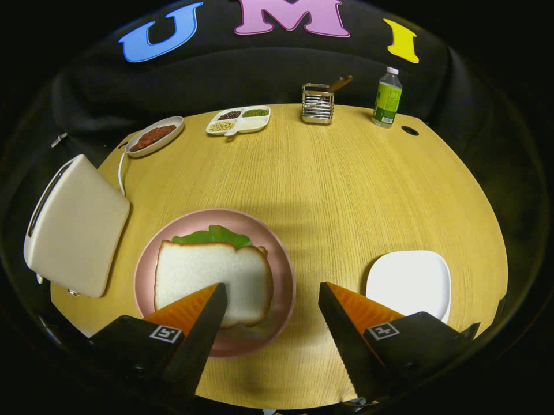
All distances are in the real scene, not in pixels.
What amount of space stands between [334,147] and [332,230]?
21.2 centimetres

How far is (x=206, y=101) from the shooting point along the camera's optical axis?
0.510 meters

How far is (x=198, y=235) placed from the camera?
0.747 feet

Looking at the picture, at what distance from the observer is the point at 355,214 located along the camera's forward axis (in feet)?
0.841

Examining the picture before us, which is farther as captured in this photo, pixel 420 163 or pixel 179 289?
pixel 420 163

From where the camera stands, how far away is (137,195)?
30.7cm

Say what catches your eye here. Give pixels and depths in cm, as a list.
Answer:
- top bread slice (212,274): 18.3 cm
- wooden table (339,173): 30.9 cm
- green bottle (388,98): 33.3 cm
- metal rack (318,104): 37.1 cm
- pink plate (281,253): 20.3 cm
- leafy greens (214,235): 22.5 cm

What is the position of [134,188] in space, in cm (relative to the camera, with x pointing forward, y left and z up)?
(32.3, 30.7, 5.2)

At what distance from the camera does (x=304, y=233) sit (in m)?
0.244

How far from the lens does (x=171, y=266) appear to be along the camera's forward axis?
0.192 metres

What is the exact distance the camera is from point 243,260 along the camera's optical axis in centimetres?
19.3

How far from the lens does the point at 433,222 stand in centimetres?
23.0

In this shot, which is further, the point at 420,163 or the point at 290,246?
the point at 420,163

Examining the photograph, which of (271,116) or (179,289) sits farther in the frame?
(271,116)

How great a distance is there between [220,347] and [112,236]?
0.248 meters

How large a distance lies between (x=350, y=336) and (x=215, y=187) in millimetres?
295

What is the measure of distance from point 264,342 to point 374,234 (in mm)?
207

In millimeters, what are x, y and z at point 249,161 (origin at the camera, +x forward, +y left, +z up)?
(340, 51, 99)
